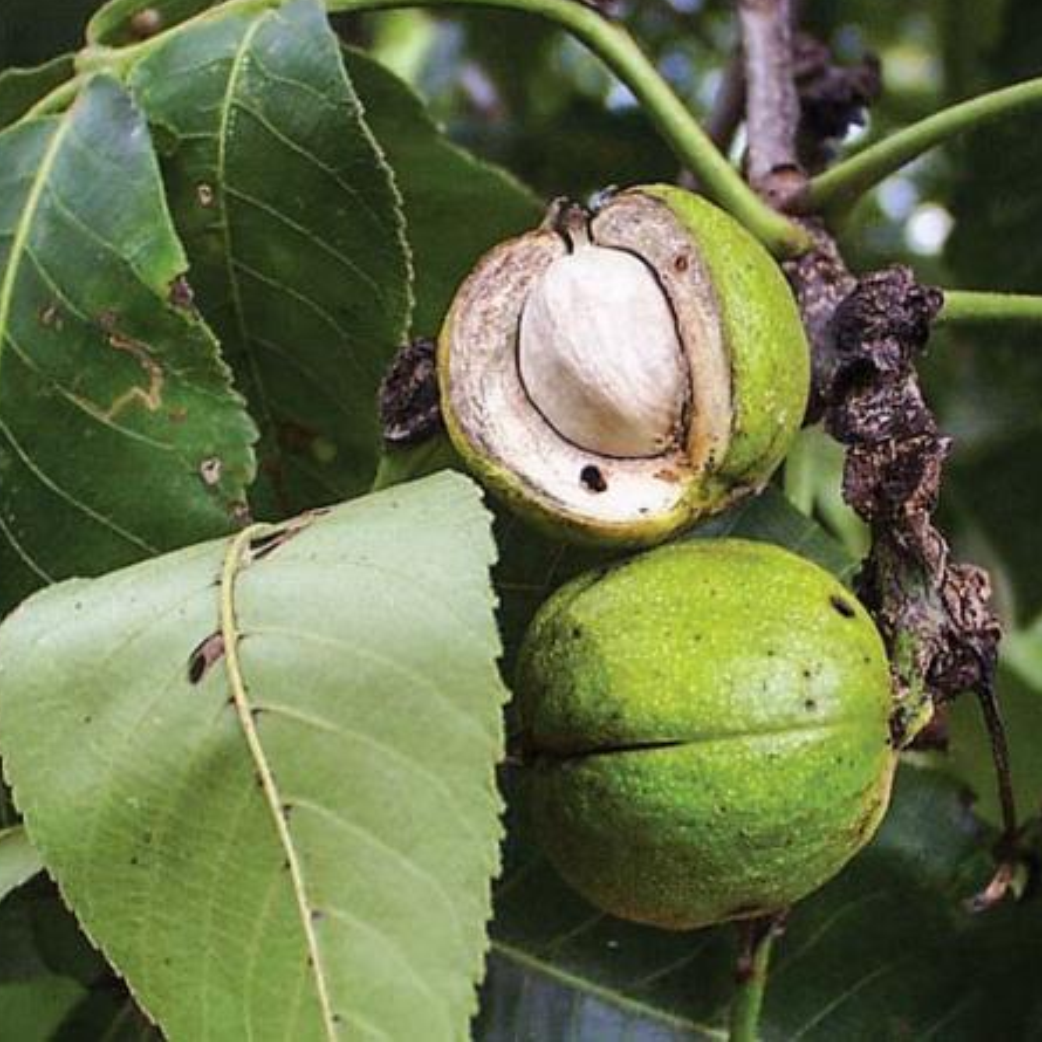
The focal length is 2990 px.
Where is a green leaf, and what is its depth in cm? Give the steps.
Position in the image: (284, 235)
Edges: (237, 15), (340, 497)
Size in pixels = √((340 - 237)² + (497 - 15)²) = 493 px
True size ≈ 5.6 cm
Distance = focal length · true size / size in pixels = 2990 · 5.6 / 493 = 34.0 cm
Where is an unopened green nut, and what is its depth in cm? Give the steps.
Position in the image: (705, 731)
Edges: (588, 895), (818, 567)
Size in pixels = √((818 - 588)² + (895 - 567)²) = 401 px
True size ≈ 3.9 cm
Distance = focal length · true size / size in pixels = 2990 · 3.9 / 401 = 29.1 cm
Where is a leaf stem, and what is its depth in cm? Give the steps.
Position in the image: (551, 10)
Edges: (87, 52), (804, 235)
Size in pixels = √((804 - 87)² + (235 - 52)²) = 740 px
True size ≈ 8.7 cm
Distance = focal length · true size / size in pixels = 2990 · 8.7 / 740 = 35.2 cm
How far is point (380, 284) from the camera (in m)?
0.34
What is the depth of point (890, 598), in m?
0.31
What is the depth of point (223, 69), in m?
0.34
